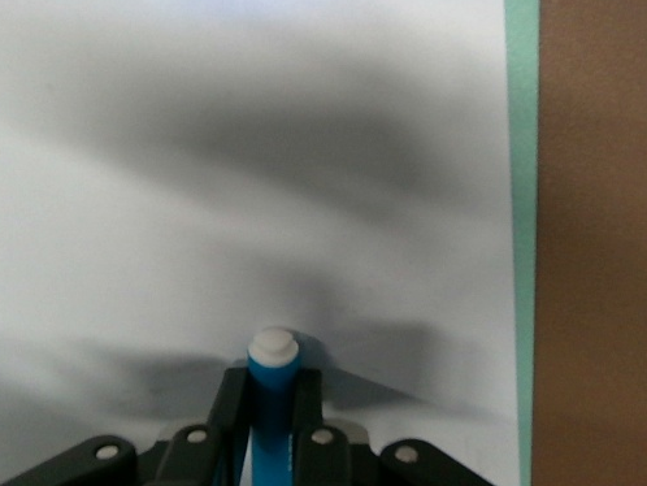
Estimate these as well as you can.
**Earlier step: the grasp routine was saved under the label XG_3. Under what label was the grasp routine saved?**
The grasp routine was saved under the label XG_3.

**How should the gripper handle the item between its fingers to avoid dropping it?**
Keep a firm, steady grip

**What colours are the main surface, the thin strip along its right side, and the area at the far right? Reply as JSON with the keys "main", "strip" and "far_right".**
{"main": "white", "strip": "green", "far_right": "brown"}

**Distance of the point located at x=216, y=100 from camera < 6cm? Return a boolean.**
false

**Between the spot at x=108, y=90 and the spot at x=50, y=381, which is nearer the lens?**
the spot at x=108, y=90

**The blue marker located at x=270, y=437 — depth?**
15.9cm

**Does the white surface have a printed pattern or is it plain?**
Plain, with only shadows

